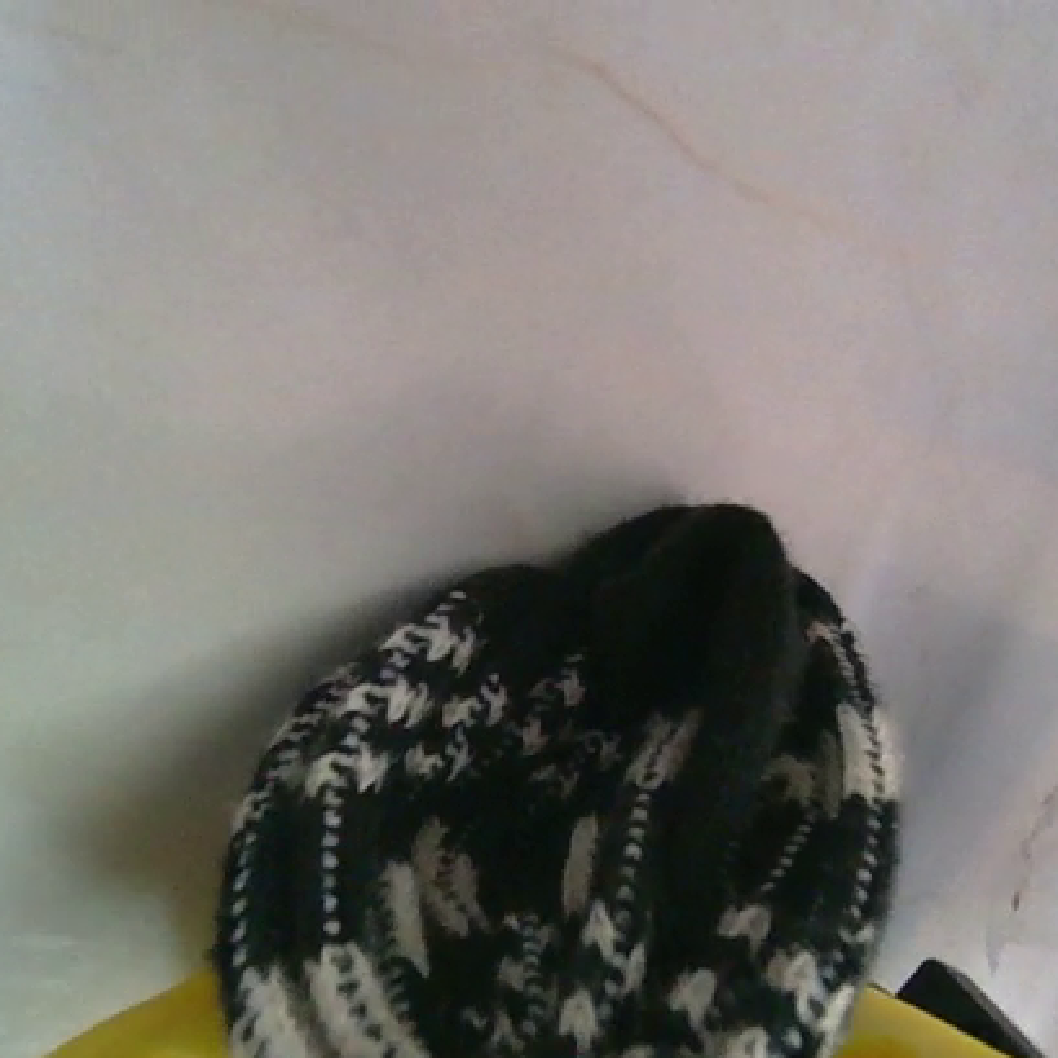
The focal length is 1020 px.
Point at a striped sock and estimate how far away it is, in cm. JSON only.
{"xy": [567, 854], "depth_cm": 8.3}
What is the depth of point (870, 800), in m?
0.07
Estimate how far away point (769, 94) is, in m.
0.08
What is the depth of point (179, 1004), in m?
0.08
